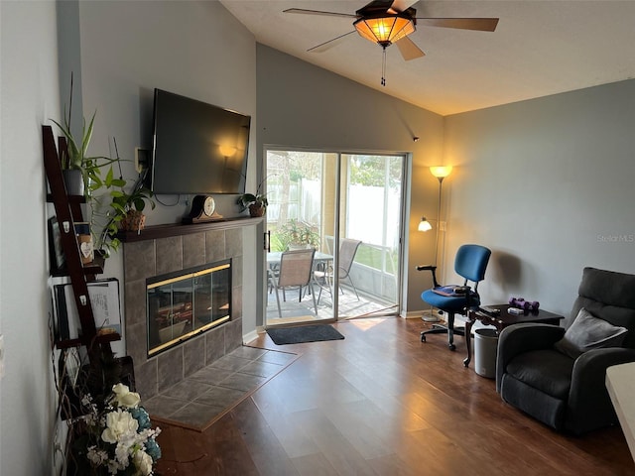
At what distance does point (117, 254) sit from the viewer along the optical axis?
10.0 ft

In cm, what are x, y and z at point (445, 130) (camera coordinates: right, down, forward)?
(156, -131, 562)

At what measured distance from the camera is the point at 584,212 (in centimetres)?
394

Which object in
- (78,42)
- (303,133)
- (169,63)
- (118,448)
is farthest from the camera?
(303,133)

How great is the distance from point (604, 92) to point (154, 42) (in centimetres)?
351

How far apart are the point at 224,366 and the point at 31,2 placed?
312 centimetres

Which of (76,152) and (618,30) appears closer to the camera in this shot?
(76,152)

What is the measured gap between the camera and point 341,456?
2732mm

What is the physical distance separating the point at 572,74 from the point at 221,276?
3396mm

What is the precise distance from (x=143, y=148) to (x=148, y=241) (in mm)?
656

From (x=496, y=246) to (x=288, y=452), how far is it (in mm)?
3209

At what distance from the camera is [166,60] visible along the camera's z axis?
3.40 metres

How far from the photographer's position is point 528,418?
3238 millimetres

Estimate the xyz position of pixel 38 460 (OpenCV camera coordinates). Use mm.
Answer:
(-923, 736, 1527)

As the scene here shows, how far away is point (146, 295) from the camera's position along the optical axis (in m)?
3.33

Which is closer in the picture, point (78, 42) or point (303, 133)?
point (78, 42)

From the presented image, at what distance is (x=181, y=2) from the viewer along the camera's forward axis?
11.4ft

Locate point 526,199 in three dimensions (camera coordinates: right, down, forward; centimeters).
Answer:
(205, -37, 453)

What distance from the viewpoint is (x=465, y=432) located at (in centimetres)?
304

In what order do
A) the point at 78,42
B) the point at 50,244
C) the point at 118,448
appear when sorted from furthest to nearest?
the point at 78,42 → the point at 50,244 → the point at 118,448

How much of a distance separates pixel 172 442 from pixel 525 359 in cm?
248

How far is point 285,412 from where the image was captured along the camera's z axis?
3271mm

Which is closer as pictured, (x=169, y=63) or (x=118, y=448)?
(x=118, y=448)
